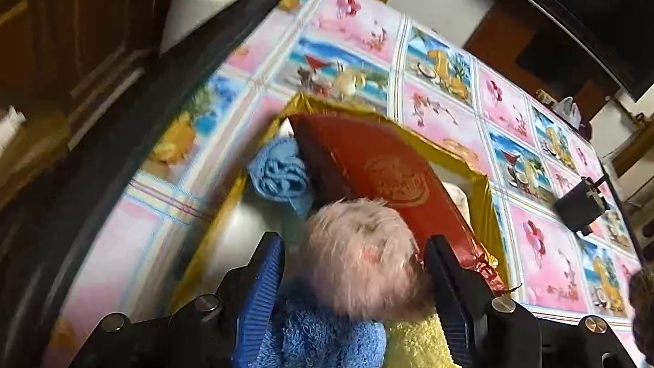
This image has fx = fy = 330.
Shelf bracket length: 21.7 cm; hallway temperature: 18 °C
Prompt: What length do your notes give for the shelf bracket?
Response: The shelf bracket is listed as 21.7 cm long.

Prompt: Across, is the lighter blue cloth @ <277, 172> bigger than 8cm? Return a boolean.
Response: False

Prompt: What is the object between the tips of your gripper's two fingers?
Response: A fluffy pink ball

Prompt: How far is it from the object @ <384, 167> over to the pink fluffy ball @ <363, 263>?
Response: 8.9cm

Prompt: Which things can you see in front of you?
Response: I can see a gold-edged box holding a fluffy pink ball, a dark red packet or case, and blue and yellow cloths, on a colourful patterned table covering with a small black object further back.

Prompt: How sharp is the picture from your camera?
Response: The picture is rather soft, with noticeable blur, especially towards the left side.

